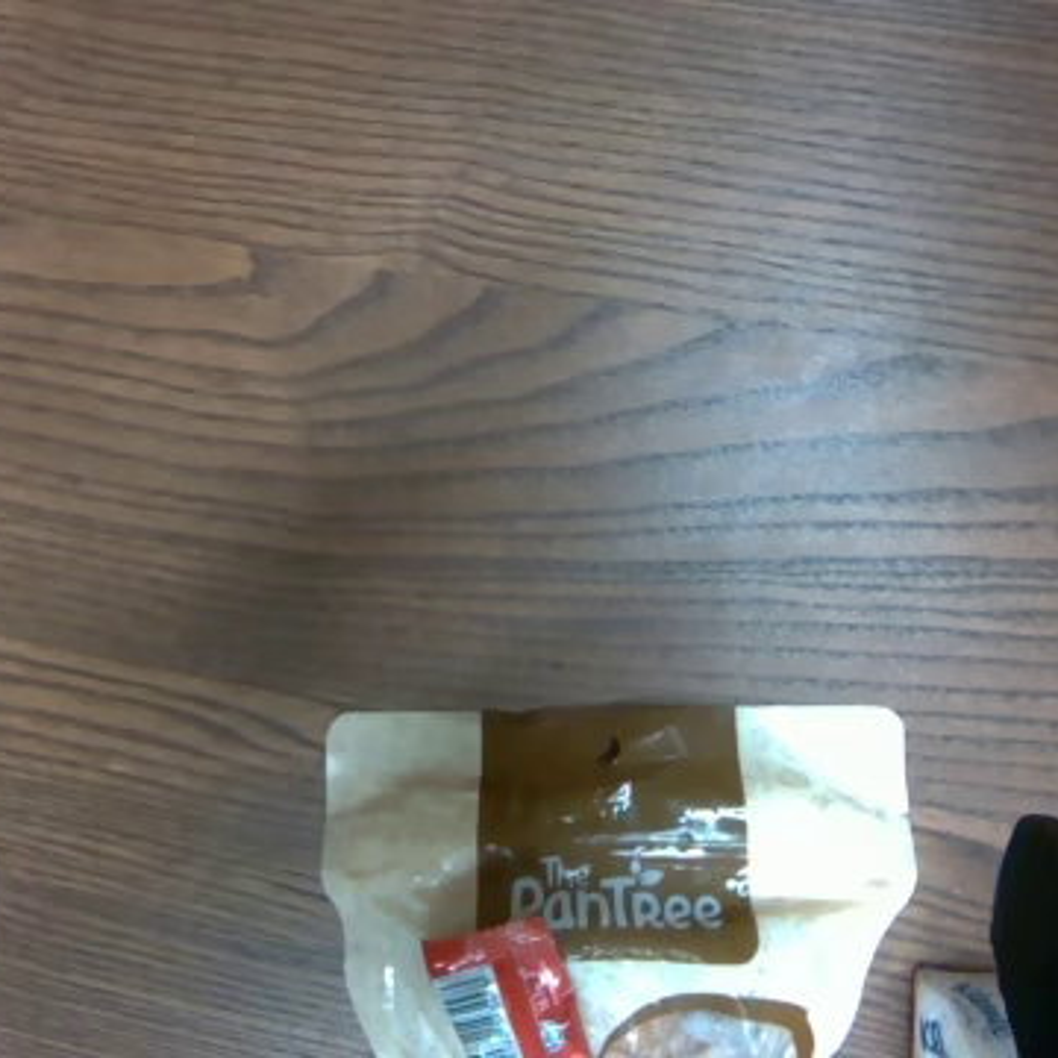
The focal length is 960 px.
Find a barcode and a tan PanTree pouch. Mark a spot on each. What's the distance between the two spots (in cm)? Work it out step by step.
Barcode: pixel (465, 988), depth: about 23.8 cm
Tan PanTree pouch: pixel (689, 827), depth: about 24.8 cm
Offset across the image: about 6.9 cm
Depth offset = 24.8 - 23.8 = 1.0 cm
Straight-line distance = sqrt(offset across the image^2 + depth offset^2) = sqrt(6.9^2 + 1.0^2) = 7.0 cm
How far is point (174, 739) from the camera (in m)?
0.277
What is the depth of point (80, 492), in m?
0.276
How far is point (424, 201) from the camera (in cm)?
26.0
